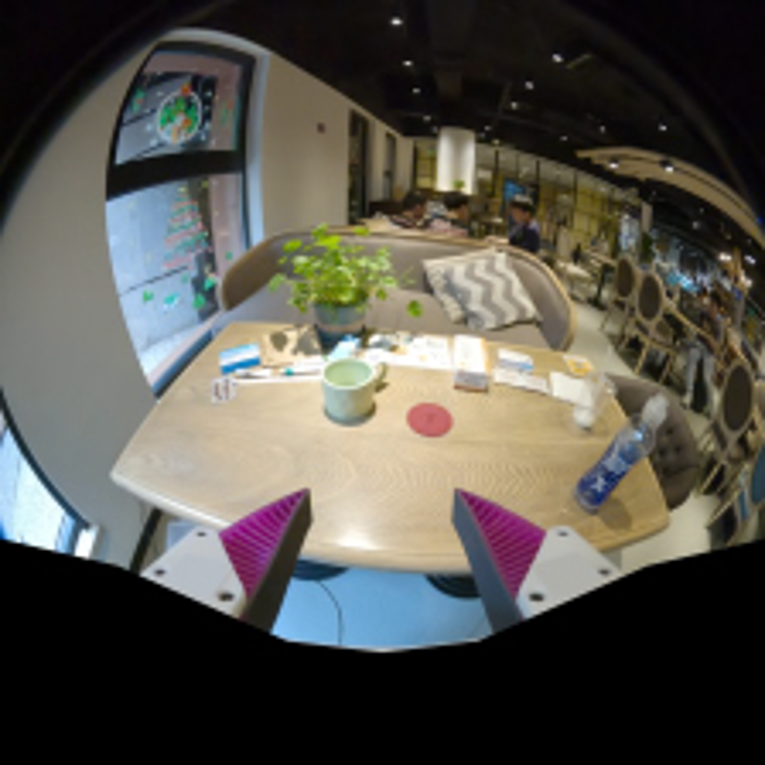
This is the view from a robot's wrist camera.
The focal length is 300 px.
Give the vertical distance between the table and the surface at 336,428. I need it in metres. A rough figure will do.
0.00 m.

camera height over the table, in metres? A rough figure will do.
0.41 m.

